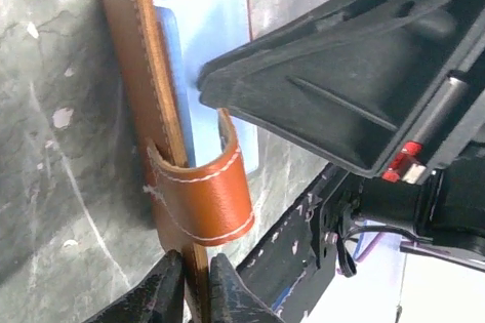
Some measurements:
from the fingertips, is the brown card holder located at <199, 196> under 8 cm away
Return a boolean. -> True
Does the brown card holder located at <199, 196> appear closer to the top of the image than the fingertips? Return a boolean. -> True
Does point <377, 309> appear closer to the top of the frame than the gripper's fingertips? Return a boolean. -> False
